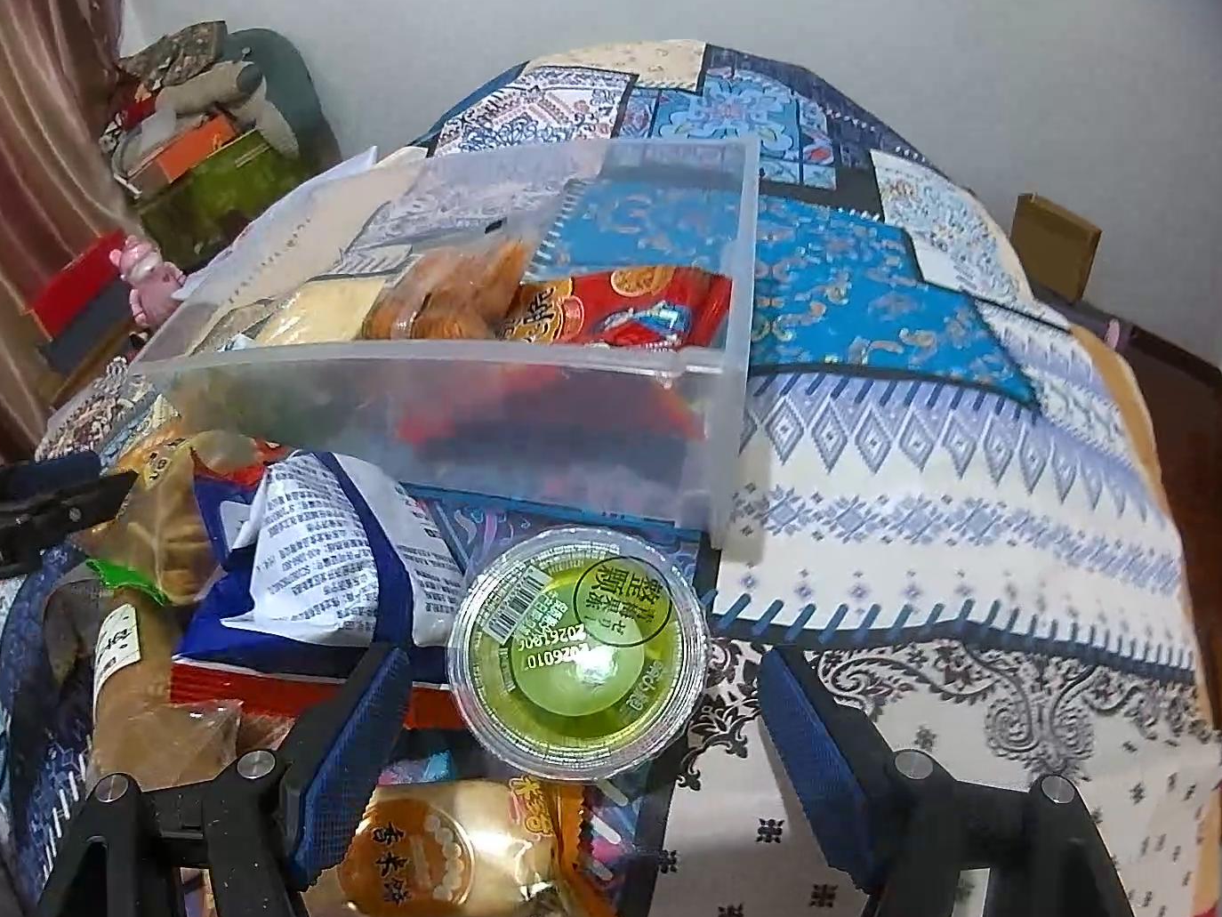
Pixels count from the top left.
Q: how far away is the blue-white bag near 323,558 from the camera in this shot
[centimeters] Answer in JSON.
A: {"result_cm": 11.5}
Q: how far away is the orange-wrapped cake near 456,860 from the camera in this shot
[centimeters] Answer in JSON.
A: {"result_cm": 9.7}
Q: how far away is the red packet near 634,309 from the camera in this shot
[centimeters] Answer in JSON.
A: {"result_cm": 17.8}
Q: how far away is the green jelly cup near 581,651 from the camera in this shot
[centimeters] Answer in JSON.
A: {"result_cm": 11.3}
